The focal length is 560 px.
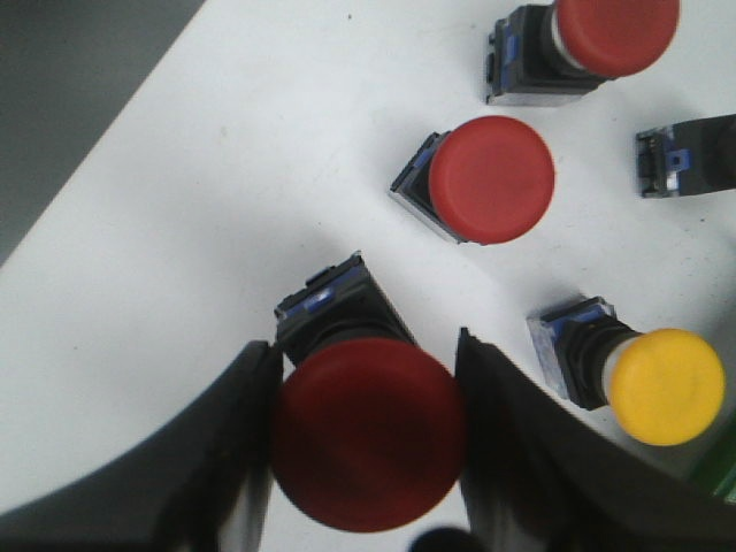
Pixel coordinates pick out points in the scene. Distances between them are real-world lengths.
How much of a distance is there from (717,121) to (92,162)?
0.242m

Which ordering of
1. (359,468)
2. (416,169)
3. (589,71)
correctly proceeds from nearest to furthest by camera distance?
(359,468) → (589,71) → (416,169)

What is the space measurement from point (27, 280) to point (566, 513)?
225 mm

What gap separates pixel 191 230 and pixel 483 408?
0.533 feet

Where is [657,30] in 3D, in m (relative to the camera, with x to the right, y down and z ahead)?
(0.087, -0.067, 0.172)

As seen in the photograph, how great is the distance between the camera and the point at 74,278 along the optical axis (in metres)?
0.229

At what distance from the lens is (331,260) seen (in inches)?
9.49

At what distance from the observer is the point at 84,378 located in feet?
0.762

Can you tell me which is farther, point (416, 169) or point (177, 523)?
point (416, 169)

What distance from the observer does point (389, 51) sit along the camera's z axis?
23.8cm

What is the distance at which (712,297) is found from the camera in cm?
26.2

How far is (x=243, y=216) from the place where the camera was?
0.772 ft

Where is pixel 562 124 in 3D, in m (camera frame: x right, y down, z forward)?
(0.085, -0.055, 0.249)

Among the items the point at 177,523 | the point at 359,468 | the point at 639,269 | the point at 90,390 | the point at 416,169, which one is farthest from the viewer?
the point at 639,269

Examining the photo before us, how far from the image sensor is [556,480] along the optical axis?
74 millimetres

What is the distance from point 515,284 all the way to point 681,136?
0.087m

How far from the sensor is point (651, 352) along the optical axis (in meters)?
0.180

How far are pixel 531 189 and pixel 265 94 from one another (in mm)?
120

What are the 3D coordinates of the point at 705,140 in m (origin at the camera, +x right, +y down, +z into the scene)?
(0.126, -0.041, 0.213)

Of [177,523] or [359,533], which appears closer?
[177,523]

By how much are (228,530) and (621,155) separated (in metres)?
0.231

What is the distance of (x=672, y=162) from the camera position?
22.9 cm

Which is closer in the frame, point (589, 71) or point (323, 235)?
point (589, 71)
